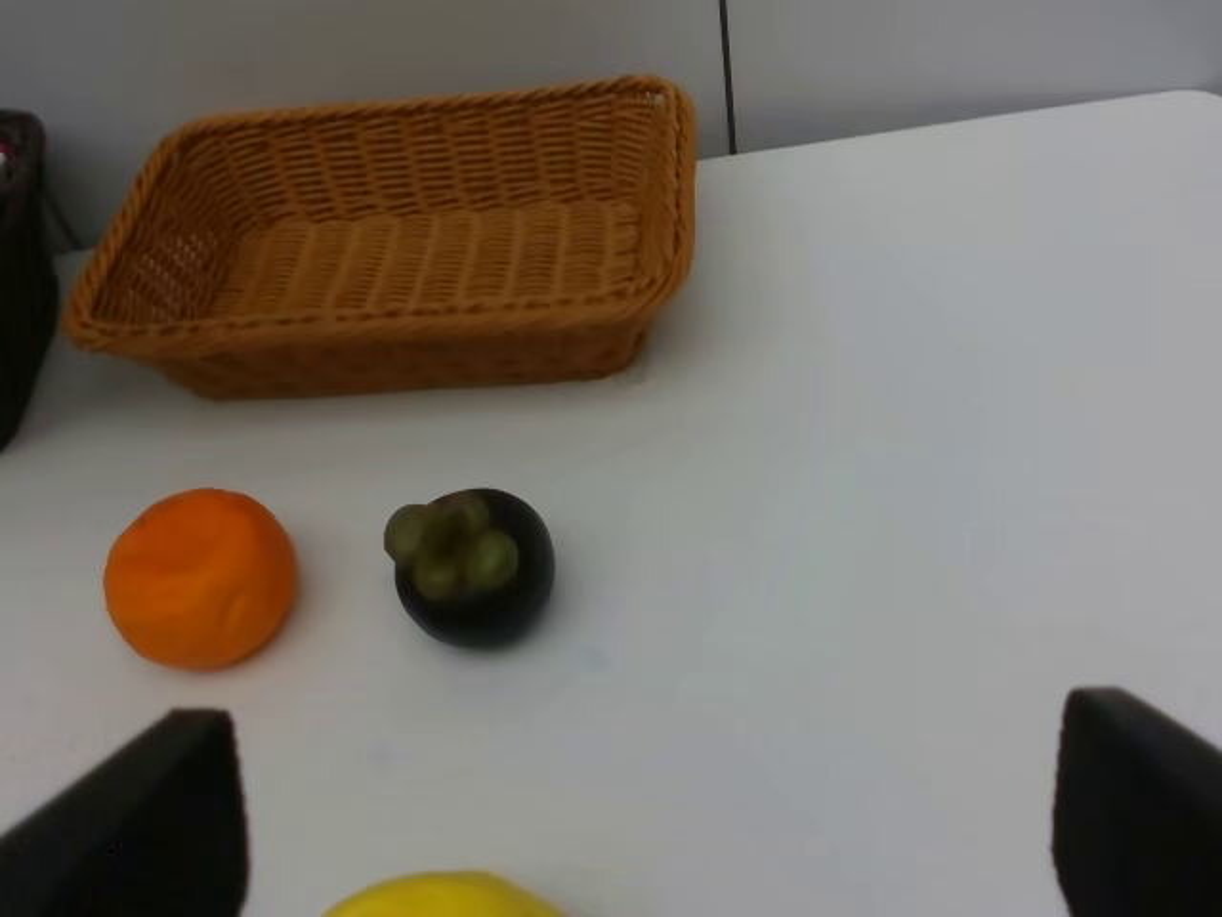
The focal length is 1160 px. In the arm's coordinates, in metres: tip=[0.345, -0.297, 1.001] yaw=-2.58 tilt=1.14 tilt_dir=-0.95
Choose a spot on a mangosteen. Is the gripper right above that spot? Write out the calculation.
Mangosteen: at (474, 564)
Where the gripper would land: below the picture
Offset right in the picture ~ -0.072 m
Offset up in the picture ~ 0.198 m
Picture right, in the arm's axes = (cos(yaw), sin(yaw)) = (cos(-2.58), sin(-2.58)) = (-0.846, -0.533)
Picture up, in the arm's axes = (-sin(yaw), cos(yaw)) = (0.533, -0.846)
Move = offset right * picture right + offset up * picture up = -0.072 * (-0.846, -0.533) + 0.198 * (0.533, -0.846) = (0.166, -0.129) m
Target = tip + move = (0.345, -0.297) + (0.166, -0.129) = (0.511, -0.426) m
Distance to move = sqrt(0.166**2 + (-0.129)**2) = 0.210 m
Lined up (within 0.02 m)? 0.210 >= 0.02, so no
